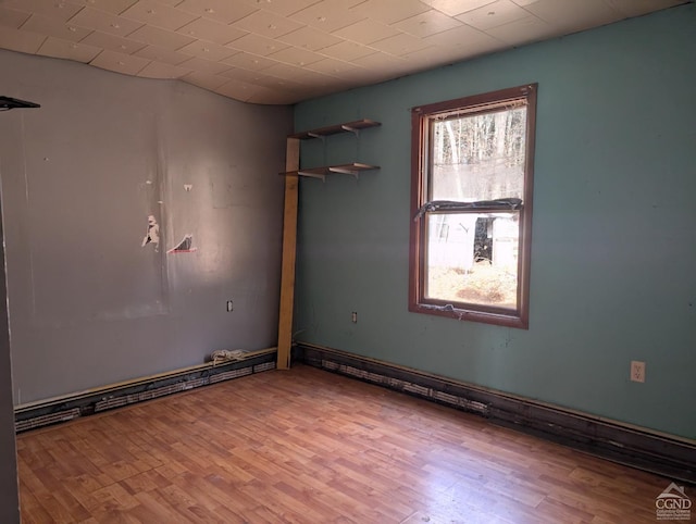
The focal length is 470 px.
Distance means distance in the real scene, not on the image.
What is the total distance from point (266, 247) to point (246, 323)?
0.75 m

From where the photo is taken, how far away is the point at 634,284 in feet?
8.73

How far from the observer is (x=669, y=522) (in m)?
2.12

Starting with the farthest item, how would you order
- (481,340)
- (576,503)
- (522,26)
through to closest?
(481,340)
(522,26)
(576,503)

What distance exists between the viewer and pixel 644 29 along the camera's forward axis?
2.57m

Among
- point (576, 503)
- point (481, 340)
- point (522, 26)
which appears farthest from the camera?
point (481, 340)

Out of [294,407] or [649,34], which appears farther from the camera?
[294,407]

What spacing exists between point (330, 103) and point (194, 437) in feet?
9.80

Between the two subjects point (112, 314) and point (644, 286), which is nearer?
point (644, 286)

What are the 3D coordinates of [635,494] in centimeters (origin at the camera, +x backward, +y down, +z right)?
(-236, 117, 145)

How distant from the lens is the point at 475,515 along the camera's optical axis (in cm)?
218

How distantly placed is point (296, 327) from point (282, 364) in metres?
0.40

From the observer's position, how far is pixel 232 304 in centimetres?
426

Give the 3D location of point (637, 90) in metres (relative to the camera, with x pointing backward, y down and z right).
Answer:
(-2.61, -0.96, 1.62)

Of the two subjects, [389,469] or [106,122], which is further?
[106,122]

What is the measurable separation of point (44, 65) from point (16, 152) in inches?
24.3

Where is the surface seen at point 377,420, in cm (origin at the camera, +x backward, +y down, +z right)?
(-328, 111, 21)

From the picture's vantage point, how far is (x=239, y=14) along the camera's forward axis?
8.50 ft

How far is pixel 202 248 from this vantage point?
402cm

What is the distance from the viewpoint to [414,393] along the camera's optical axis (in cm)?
371

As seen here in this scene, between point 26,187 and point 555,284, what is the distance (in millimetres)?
3486

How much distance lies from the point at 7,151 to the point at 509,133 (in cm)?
329

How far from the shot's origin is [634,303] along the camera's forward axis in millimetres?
2666
